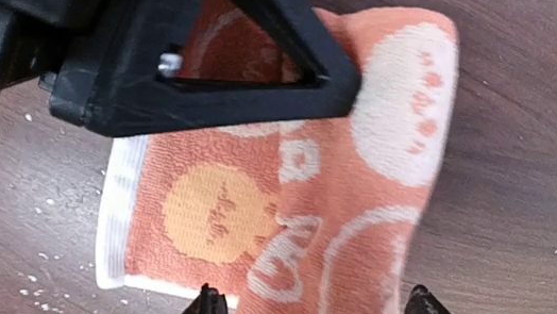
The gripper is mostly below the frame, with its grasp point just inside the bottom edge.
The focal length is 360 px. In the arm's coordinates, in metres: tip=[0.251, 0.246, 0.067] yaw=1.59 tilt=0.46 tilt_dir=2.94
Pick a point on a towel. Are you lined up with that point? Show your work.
Towel: pixel (290, 215)
Where the gripper would land: (310, 288)
Offset right in the picture ≈ -0.005 m
Offset up in the picture ≈ 0.019 m
Picture right, in the arm's axes = (cos(yaw), sin(yaw)) = (cos(1.59), sin(1.59)) = (-0.019, 1.000)
Picture up, in the arm's axes = (-sin(yaw), cos(yaw)) = (-1.000, -0.019)
Move = offset right × picture right + offset up × picture up = -0.005 × (-0.019, 1.000) + 0.019 × (-1.000, -0.019) = (-0.019, -0.005) m
Target = tip + move = (0.251, 0.246) + (-0.019, -0.005) = (0.232, 0.241) m
Distance to move = √((-0.019)² + (-0.005)²) = 0.01965 m
Lined up (within 0.02 m)? 0.01965 < 0.02, so yes
